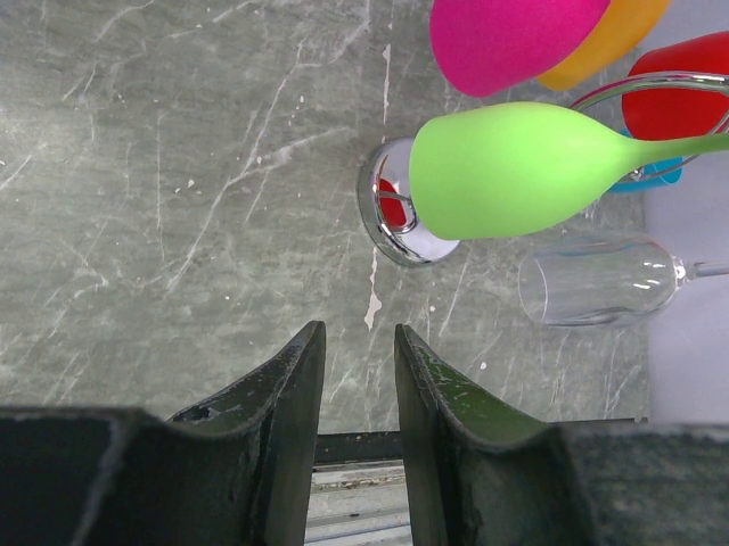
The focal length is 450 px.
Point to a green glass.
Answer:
(513, 171)

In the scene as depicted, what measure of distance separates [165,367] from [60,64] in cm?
24.3

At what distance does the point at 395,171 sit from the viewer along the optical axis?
0.468 metres

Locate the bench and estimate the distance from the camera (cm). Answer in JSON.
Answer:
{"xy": [171, 171], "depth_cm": 36.5}

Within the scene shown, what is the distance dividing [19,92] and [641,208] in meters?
0.903

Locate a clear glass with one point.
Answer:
(594, 279)

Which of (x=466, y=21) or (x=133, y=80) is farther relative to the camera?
(x=133, y=80)

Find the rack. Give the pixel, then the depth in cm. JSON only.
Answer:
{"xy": [382, 216], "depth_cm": 45.6}

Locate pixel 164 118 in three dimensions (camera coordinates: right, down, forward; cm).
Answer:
(-16.4, -13.0, 36.5)

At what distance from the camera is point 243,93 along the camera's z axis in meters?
0.405

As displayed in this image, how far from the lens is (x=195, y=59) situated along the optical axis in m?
0.383

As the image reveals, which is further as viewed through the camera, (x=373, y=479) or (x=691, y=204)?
(x=691, y=204)

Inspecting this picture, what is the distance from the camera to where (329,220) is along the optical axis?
1.454 ft

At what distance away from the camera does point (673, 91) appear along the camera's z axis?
362 millimetres

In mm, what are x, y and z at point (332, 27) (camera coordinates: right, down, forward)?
(-33, -262, 466)

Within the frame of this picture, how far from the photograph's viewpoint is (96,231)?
33.1 cm

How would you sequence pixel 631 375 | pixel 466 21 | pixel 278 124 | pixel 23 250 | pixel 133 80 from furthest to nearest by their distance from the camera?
1. pixel 631 375
2. pixel 278 124
3. pixel 133 80
4. pixel 23 250
5. pixel 466 21

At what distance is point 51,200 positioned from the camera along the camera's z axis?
0.318 meters

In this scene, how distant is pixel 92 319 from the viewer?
32.5 cm

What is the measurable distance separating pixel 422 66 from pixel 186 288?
0.379 metres

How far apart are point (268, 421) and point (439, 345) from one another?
44.9 centimetres
